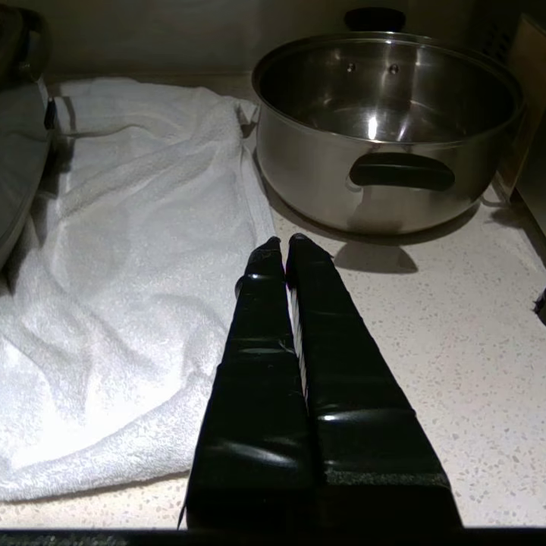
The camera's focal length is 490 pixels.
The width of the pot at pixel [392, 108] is 21.6 cm.
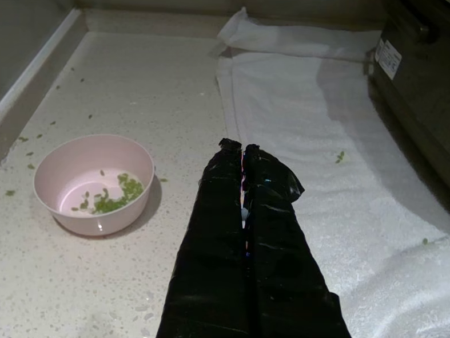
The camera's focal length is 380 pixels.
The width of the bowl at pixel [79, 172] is 11.8 cm.
